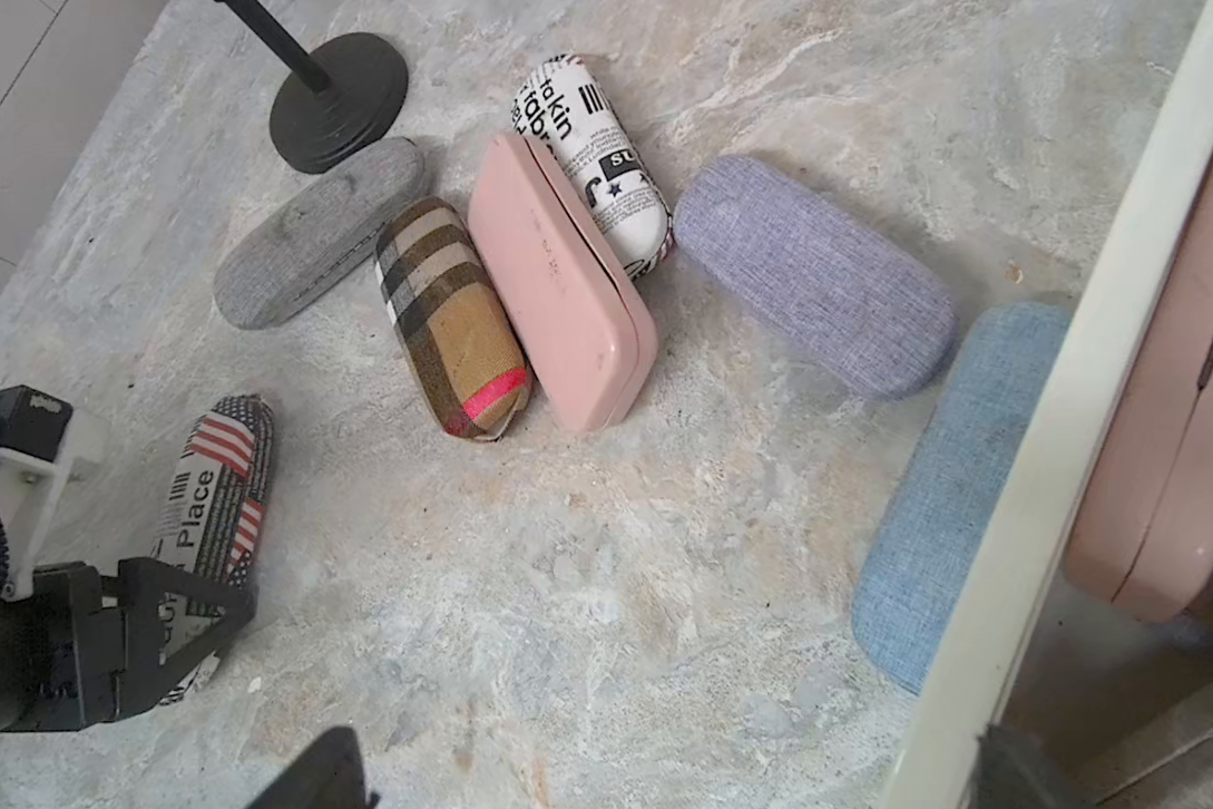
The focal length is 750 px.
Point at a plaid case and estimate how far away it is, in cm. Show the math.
Position in the image: (450, 318)
Edge pixels: (403, 345), (500, 300)
Span in pixels = sqrt((500 - 403)^2 + (345 - 300)^2) = 107 px
Physical span: about 6.3 cm
Distance = focal length * physical span / span in pixels = 750 * 6.3 / 107 = 44.2 cm
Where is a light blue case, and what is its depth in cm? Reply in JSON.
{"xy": [951, 481], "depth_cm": 29.7}
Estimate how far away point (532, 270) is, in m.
0.403
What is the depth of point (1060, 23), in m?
0.410
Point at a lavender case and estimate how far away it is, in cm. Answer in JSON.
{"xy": [812, 271], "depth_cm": 36.2}
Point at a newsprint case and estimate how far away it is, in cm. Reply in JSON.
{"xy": [594, 163], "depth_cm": 42.9}
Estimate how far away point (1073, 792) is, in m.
0.079
